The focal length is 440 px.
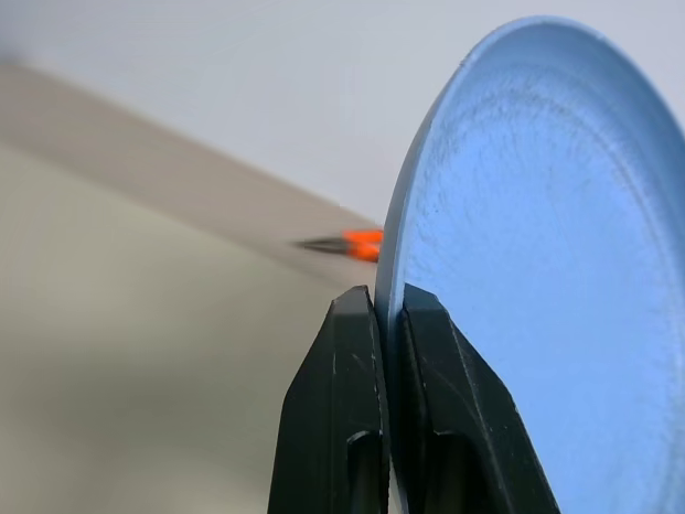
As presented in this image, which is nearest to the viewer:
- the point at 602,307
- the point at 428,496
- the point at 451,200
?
the point at 428,496

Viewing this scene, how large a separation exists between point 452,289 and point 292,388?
0.226ft

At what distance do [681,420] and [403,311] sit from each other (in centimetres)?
17.7

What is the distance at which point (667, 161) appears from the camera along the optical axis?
19.1 cm

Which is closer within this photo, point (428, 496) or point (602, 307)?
point (428, 496)

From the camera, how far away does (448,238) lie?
125 millimetres

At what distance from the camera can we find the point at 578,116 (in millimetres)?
170

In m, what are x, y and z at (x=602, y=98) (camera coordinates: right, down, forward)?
(0.104, -0.064, 0.173)

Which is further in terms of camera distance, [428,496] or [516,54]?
[516,54]

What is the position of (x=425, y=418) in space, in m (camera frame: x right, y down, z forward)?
(0.012, 0.024, 0.063)

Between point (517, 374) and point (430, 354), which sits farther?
point (517, 374)

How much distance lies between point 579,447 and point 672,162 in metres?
0.133

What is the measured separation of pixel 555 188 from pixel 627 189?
0.174 feet

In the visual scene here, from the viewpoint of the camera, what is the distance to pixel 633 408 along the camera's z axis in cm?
17.1

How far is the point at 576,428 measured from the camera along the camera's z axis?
0.150 meters

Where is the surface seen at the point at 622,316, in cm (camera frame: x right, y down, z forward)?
(11.5, 2.4, 17.7)

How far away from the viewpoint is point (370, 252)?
49.2 cm

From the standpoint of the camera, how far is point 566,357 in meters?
0.151

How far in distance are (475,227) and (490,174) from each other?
20 millimetres

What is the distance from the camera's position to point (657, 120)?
185mm

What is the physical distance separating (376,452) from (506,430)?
0.062 ft

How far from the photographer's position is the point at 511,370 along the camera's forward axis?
13.1cm

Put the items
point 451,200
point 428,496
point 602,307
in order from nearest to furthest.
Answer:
point 428,496 → point 451,200 → point 602,307
